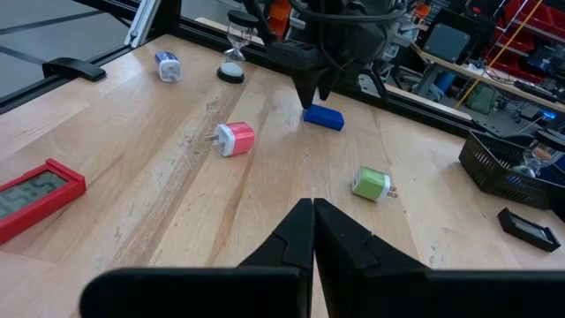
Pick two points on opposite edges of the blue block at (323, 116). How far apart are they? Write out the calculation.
Real span ~ 6.2 cm
Edges: (305, 111), (344, 122)
Span in pixels = sqrt((344 - 305)**2 + (122 - 111)**2) = 41 px
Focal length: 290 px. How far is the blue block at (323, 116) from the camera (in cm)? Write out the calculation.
Distance from the camera = focal length * real span / span in pixels = 290 * 6.2 / 41 = 43.9 cm
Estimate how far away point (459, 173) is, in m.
0.468
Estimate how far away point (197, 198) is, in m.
0.256
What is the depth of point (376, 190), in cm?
31.9
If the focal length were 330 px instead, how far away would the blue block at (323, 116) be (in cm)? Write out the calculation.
Distance from the camera = focal length * real span / span in pixels = 330 * 6.2 / 41 = 49.9 cm
